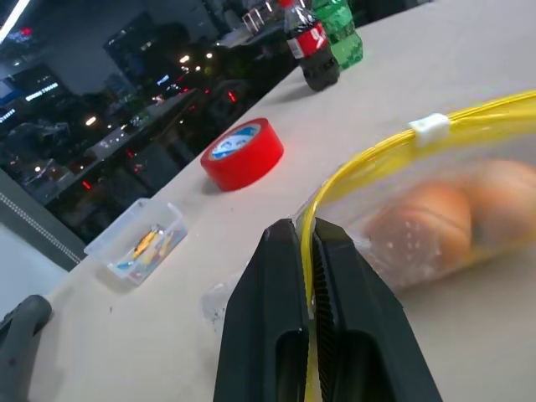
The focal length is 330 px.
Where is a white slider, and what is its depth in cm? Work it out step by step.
Position in the image: (430, 127)
Edge pixels: (415, 135), (449, 121)
Size in the image = √((449 - 415)² + (135 - 121)²) = 37 px
Real size ≈ 1.3 cm
Depth = focal length × real size / size in the image = 330 × 1.3 / 37 = 11.6 cm
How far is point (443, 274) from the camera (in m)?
0.18
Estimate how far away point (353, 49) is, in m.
0.56
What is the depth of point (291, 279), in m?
0.07
